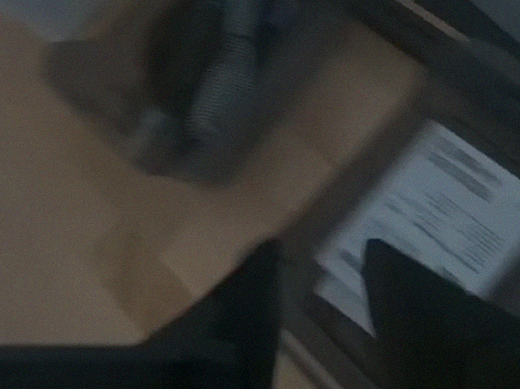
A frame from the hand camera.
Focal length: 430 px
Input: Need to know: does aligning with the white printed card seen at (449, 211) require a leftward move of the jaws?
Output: no
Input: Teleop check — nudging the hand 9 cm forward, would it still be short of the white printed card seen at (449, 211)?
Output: yes
